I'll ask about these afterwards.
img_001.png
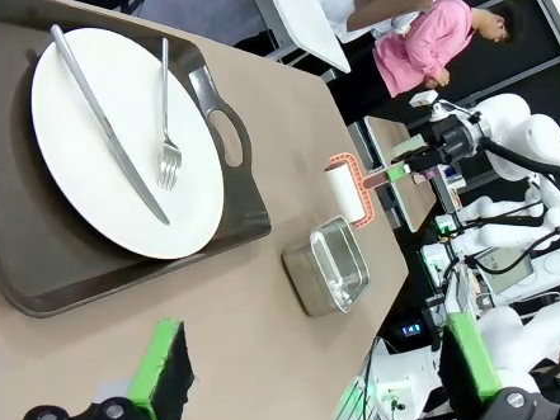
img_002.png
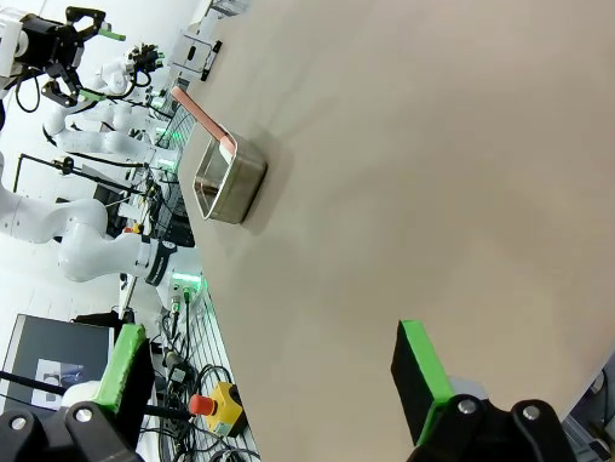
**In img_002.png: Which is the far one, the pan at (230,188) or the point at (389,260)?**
the pan at (230,188)

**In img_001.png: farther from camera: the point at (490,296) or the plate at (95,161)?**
the point at (490,296)

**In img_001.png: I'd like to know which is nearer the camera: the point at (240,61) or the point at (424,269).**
the point at (240,61)

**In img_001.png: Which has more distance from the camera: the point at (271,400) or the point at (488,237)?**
the point at (488,237)

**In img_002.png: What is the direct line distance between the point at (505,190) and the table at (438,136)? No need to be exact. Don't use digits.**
ninety-one millimetres

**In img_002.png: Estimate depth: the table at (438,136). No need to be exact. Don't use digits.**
three hundred forty-seven millimetres

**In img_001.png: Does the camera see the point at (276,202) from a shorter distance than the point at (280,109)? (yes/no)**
yes

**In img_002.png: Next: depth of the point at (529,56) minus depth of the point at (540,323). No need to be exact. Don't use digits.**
fifty-two millimetres

